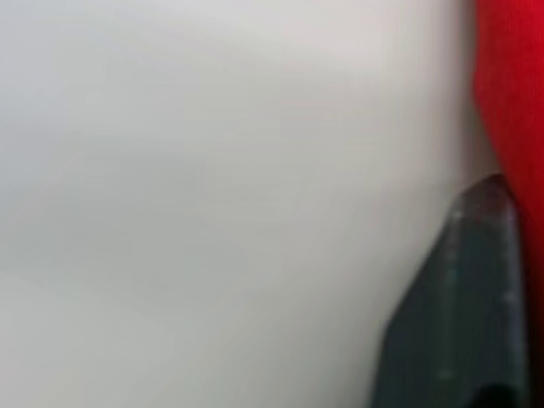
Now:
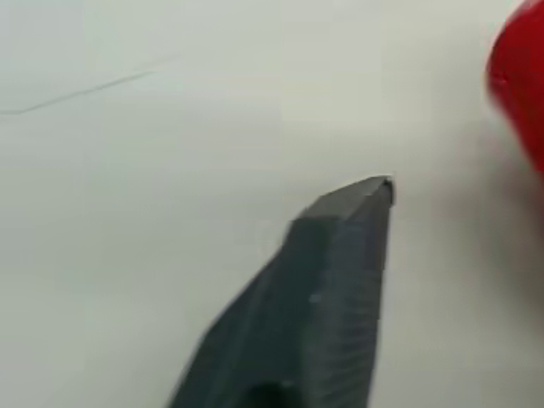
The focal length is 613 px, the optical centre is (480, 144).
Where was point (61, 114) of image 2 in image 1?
out of view
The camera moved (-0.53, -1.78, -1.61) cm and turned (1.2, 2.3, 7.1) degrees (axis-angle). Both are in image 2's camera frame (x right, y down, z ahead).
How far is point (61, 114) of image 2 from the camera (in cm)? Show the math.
Match in image 1: out of view, so can't triangulate
Depth by eye ≈ 13.5 cm
